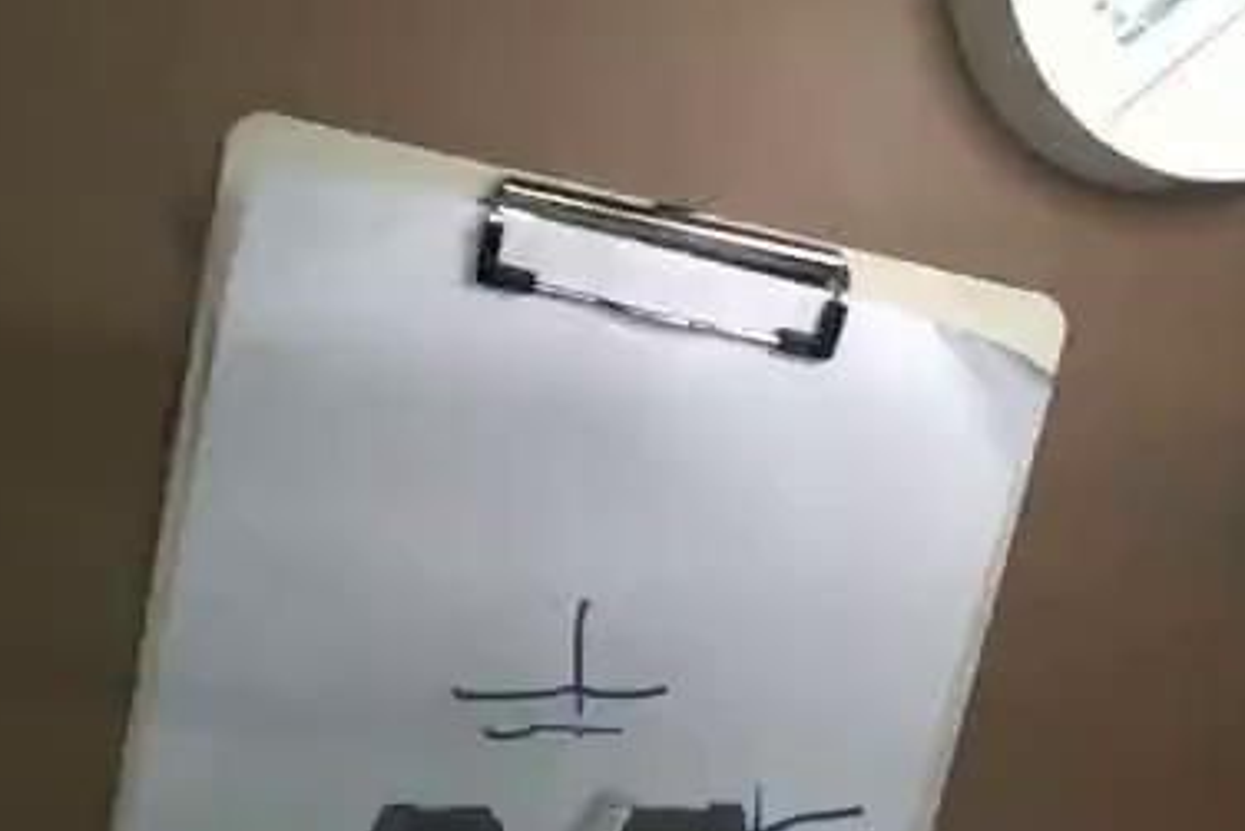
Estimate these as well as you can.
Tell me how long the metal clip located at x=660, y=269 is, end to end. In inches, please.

3.8 in.

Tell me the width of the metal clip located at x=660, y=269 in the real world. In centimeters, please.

3.1 cm.

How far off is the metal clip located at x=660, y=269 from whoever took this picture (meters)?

0.325 m.

